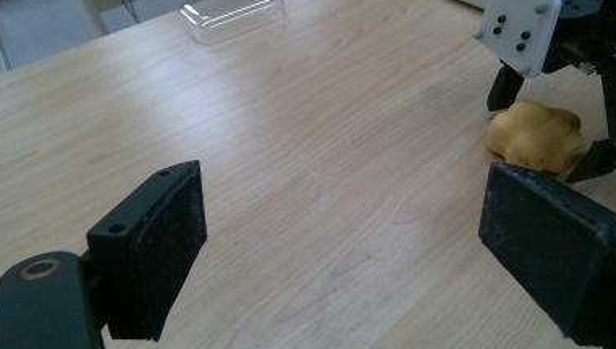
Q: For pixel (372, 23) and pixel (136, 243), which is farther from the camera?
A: My answer is pixel (372, 23).
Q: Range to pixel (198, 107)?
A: Looks like 36.8 cm.
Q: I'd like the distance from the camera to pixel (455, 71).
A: Somewhere near 37.2 cm.
